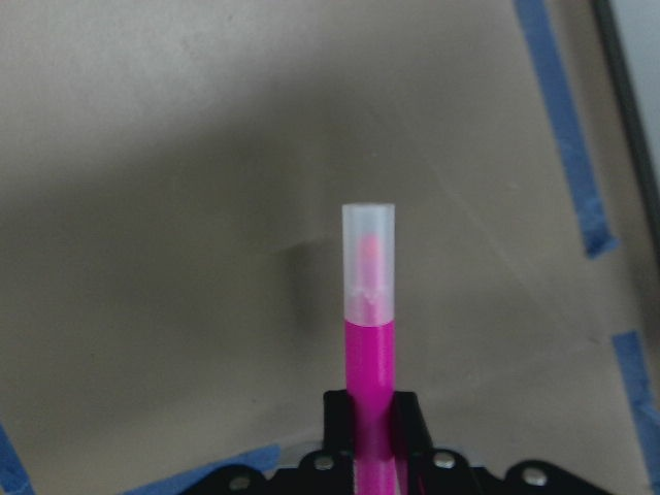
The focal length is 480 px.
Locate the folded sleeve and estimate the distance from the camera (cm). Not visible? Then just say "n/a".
n/a
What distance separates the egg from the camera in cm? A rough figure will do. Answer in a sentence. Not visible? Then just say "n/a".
n/a
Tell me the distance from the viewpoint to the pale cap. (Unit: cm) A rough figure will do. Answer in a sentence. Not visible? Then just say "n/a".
It's about 14 centimetres away.
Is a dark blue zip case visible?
No
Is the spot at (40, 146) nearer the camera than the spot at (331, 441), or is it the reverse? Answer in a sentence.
The spot at (331, 441) is closest.
